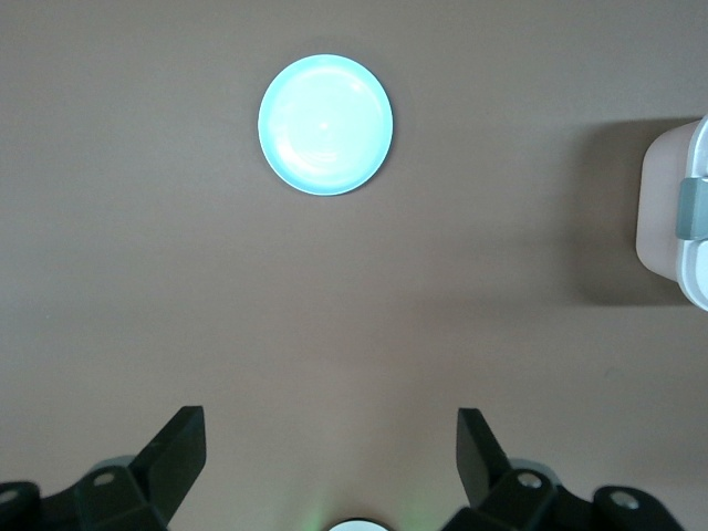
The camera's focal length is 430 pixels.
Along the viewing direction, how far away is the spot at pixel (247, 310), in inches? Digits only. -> 26.1
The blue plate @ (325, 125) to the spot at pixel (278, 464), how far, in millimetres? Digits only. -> 542
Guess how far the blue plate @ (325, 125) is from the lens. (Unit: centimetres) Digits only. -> 59.7
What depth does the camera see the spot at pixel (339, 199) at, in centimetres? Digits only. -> 62.1
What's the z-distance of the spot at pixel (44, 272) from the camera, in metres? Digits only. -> 0.673
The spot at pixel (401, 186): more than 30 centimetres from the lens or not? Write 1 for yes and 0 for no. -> 1
